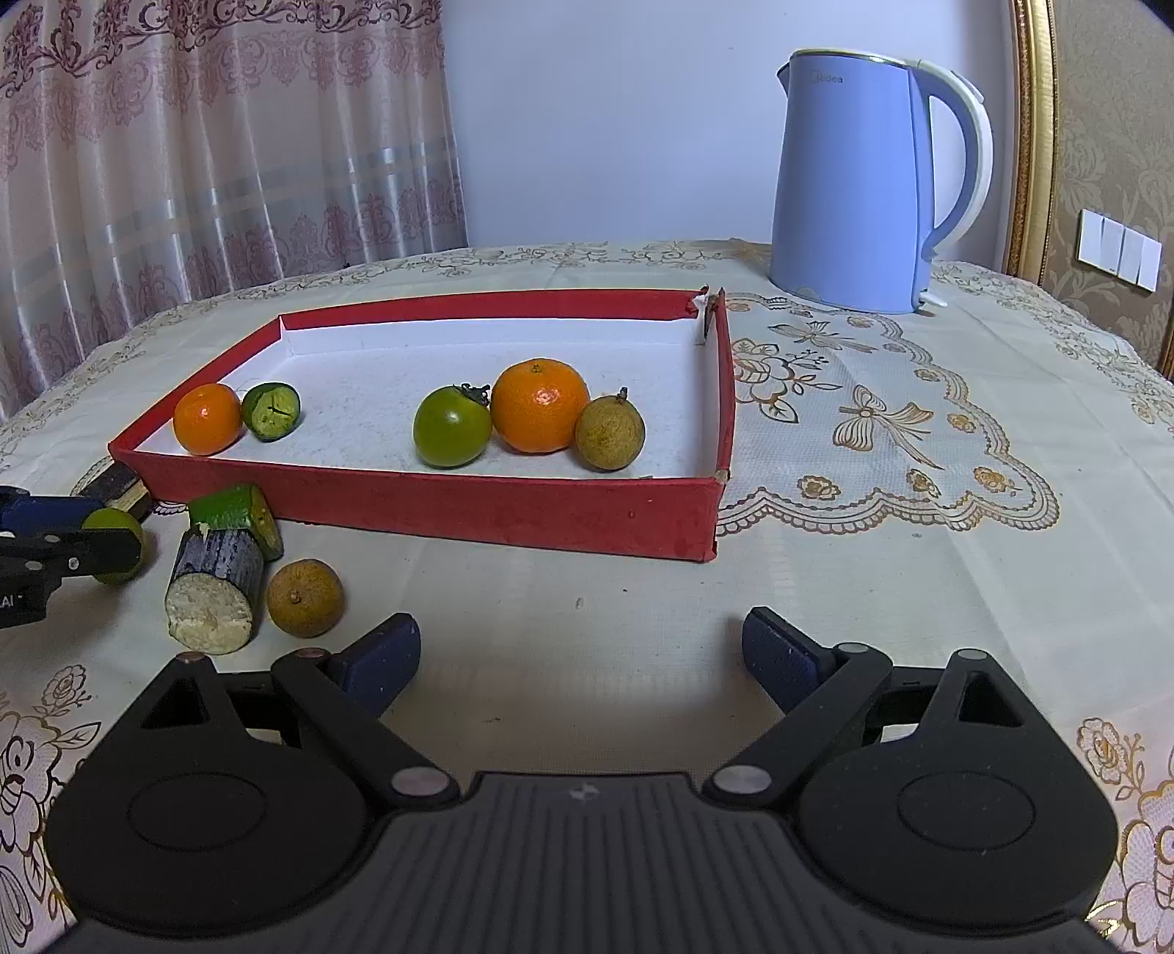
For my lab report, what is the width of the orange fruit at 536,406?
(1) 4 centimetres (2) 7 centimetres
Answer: (1)
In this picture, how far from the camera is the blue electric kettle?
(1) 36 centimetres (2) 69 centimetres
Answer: (1)
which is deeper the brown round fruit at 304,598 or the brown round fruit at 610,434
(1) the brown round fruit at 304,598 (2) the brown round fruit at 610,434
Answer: (2)
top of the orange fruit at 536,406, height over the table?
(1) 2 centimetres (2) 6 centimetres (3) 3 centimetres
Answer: (3)
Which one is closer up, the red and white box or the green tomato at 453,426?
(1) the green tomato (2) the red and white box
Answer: (1)
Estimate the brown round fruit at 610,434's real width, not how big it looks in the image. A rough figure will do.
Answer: 3 centimetres
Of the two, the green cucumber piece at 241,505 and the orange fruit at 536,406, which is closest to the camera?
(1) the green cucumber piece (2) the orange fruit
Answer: (1)
